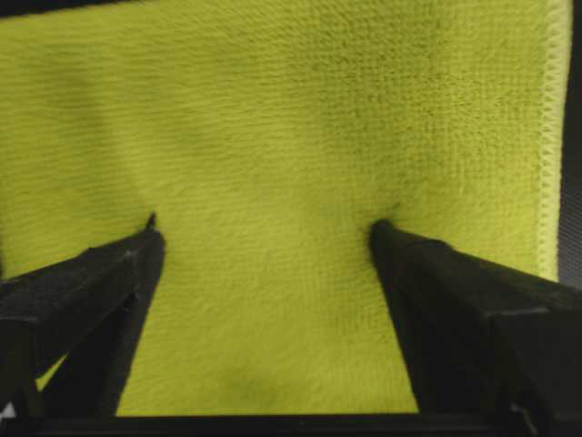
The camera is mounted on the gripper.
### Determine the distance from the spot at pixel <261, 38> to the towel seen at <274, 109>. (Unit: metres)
0.016 m

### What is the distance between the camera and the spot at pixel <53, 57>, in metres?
0.129 m

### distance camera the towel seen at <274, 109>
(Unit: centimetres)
13.3 cm

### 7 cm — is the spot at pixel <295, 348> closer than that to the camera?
no

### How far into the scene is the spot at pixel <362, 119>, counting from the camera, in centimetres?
13.3 cm

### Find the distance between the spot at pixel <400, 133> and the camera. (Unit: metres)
0.134 m

